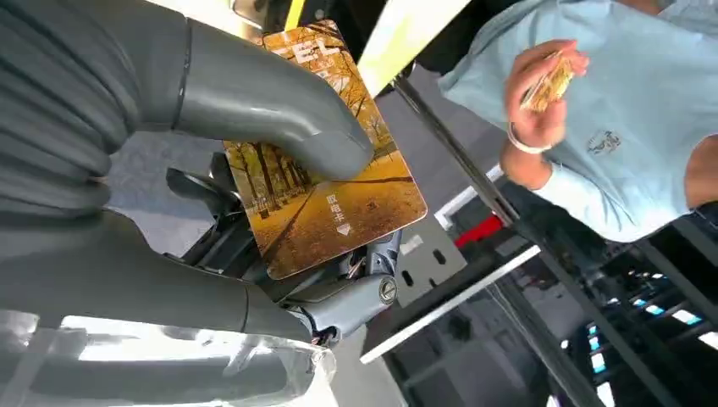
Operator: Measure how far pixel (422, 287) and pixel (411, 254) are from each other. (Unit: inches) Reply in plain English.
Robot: Between pixel (422, 287) and pixel (411, 254), the distance is 3.8 in.
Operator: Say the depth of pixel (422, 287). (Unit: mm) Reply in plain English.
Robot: In camera coordinates, pixel (422, 287) has a depth of 926 mm.
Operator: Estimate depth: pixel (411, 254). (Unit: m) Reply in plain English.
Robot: The distance from the camera to pixel (411, 254) is 0.982 m.
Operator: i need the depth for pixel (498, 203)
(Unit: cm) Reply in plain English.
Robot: Seen from the camera, pixel (498, 203) lies at a depth of 121.8 cm.
